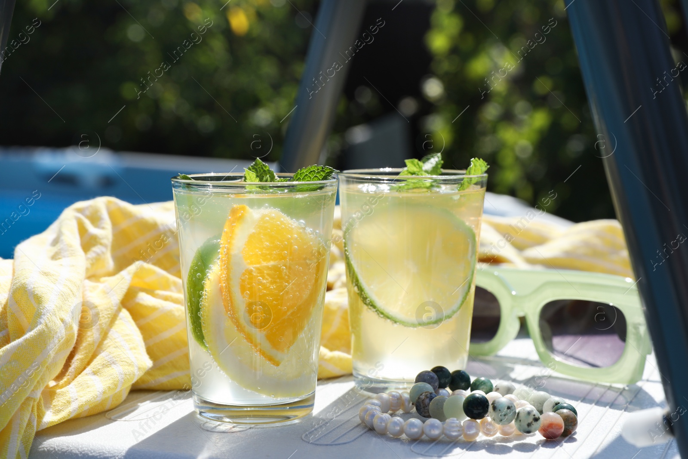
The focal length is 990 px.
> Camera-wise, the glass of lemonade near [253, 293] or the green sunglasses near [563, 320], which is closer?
the glass of lemonade
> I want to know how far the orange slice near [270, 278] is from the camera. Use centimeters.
approx. 45.9 centimeters
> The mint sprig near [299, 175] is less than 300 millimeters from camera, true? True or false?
false
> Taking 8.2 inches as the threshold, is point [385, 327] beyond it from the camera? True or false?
true
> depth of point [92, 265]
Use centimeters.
approx. 57.4 centimeters
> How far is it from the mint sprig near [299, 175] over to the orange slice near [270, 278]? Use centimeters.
approx. 6.0 centimeters
